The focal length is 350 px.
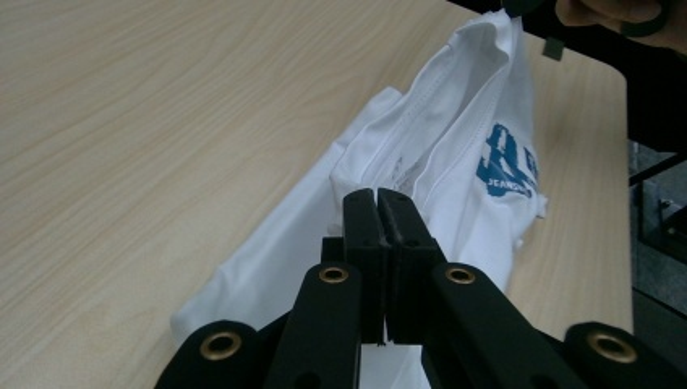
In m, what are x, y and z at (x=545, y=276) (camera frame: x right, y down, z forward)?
(0.126, 0.051, 0.215)

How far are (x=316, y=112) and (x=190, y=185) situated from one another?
0.110 m

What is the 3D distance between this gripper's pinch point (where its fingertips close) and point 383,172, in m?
0.073

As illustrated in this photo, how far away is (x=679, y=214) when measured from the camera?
1.217m

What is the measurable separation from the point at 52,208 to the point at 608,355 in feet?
0.811

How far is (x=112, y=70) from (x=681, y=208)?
1.771 m

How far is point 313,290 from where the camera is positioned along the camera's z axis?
0.067m

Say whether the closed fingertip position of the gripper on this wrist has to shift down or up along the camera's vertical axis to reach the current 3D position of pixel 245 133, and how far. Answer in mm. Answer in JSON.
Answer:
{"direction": "up", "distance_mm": 49}

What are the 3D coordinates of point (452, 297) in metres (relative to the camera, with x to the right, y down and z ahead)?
(0.021, 0.019, 0.065)

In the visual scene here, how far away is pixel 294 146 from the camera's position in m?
0.249

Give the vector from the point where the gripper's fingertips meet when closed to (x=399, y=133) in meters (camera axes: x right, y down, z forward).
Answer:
(0.020, -0.038, 0.073)

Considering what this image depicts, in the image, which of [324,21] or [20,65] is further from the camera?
[324,21]

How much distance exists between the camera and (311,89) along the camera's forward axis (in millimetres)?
289

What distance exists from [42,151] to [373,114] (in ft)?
0.726

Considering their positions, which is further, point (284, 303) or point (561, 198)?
point (561, 198)

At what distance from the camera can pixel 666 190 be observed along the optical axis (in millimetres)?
1367

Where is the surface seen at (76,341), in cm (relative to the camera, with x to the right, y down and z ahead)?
(-12.0, 6.7, 15.8)

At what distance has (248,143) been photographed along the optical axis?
244mm

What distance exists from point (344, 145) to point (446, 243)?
10.9 centimetres

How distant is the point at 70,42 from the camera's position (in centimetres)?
28.1

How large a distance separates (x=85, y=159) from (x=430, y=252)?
0.750ft

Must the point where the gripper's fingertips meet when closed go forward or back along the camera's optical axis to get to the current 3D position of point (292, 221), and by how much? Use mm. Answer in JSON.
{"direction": "forward", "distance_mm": 100}

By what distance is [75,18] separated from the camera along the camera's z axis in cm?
30.0

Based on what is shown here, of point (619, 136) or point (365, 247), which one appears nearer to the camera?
point (365, 247)

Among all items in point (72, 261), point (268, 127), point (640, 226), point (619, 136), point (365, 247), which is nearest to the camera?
point (365, 247)

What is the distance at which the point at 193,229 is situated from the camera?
199 mm

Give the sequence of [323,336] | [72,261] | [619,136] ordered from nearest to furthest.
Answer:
[323,336] → [72,261] → [619,136]
